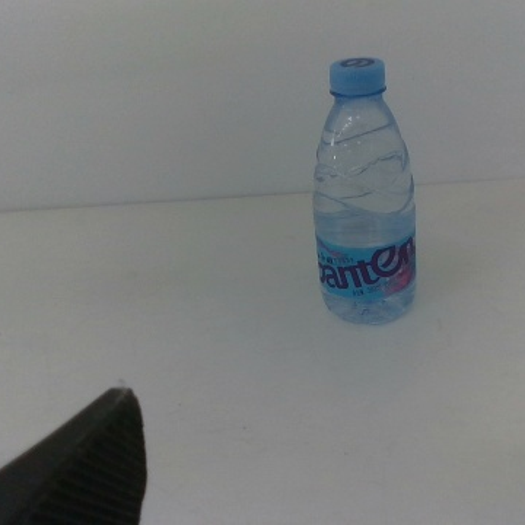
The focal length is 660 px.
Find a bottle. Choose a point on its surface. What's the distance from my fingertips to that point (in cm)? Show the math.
Where the fingertips would meet: pixel (345, 436), depth ≈ 11.9 cm
Bottle: pixel (362, 197), depth ≈ 39.3 cm
Forward = object depth - fingertip depth = 39.3 - 11.9 = 27.4 cm
Right of the fingertips ≈ 2.5 cm
Down from the fingertips ≈ -6.9 cm
Distance = sqrt(forward^2 + right^2 + down^2) = sqrt(27.4^2 + 2.5^2 + (-6.9)^2) = 28.4 cm
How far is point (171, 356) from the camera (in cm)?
42.8
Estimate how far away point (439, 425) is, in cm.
35.7
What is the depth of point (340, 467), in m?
0.337
